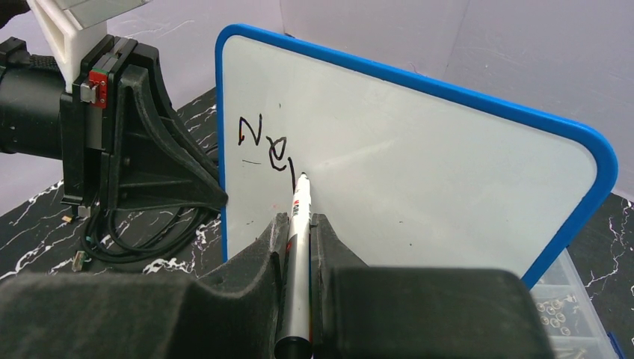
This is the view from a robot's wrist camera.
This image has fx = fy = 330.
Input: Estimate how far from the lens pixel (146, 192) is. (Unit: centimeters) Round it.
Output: It's about 23 centimeters away.
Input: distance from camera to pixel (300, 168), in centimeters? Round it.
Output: Its depth is about 20 centimeters.
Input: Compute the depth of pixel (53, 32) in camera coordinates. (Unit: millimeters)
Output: Looks like 146 millimeters.
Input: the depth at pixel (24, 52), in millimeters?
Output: About 180 millimeters from the camera.
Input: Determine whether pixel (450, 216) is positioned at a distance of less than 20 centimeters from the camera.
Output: Yep.
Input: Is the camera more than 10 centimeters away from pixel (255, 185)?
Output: Yep.
